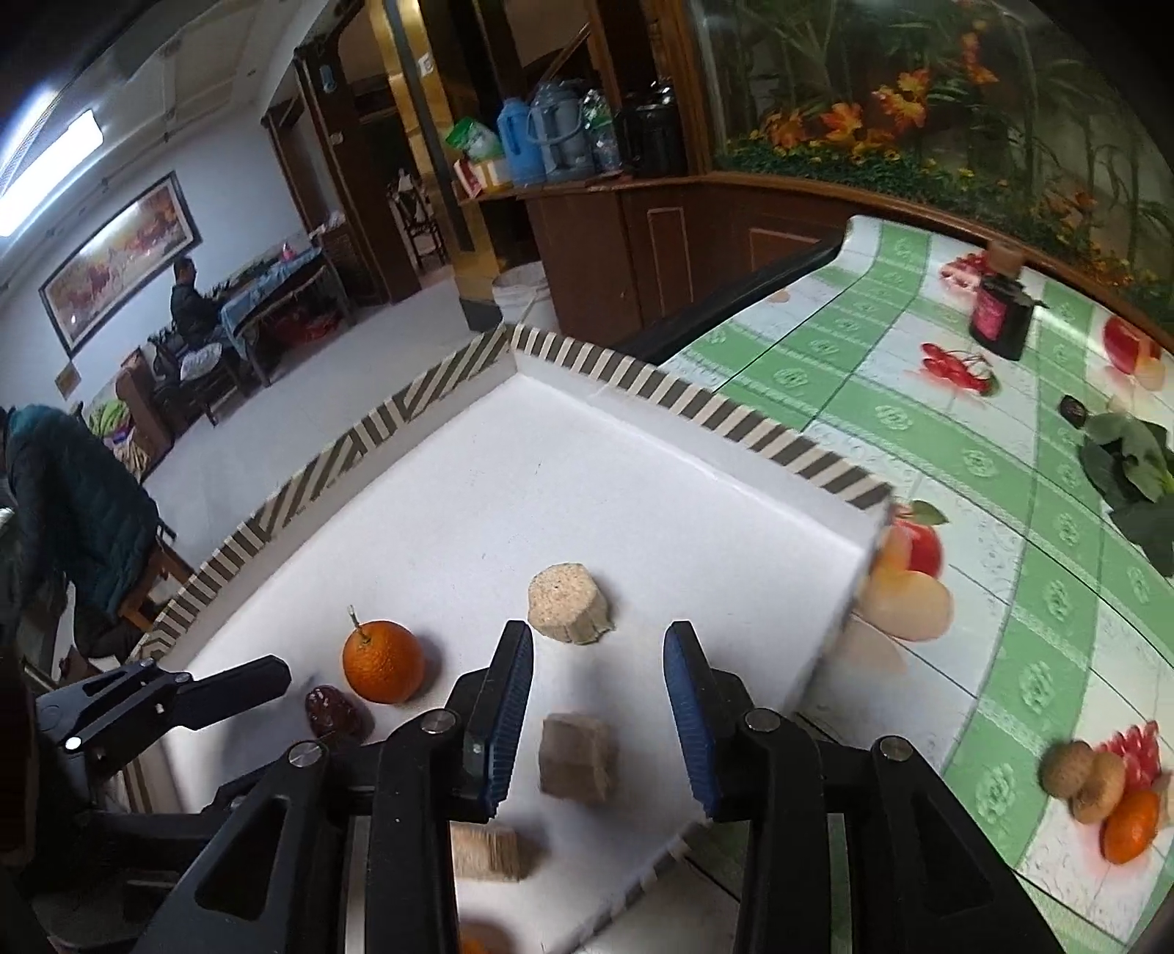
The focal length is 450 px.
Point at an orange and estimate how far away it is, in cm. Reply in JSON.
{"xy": [381, 654], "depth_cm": 14.0}
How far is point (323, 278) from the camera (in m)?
2.755
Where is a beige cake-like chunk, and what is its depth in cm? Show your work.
Position in the image: (569, 607)
Endpoints: (543, 571), (587, 643)
Span in pixels = sqrt((587 - 543)^2 + (643 - 571)^2) = 84 px
Real span: about 3.0 cm
Distance from the camera = focal length * real span / span in pixels = 450 * 3.0 / 84 = 16.1 cm
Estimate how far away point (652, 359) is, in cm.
28.3
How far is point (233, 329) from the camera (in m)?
2.290
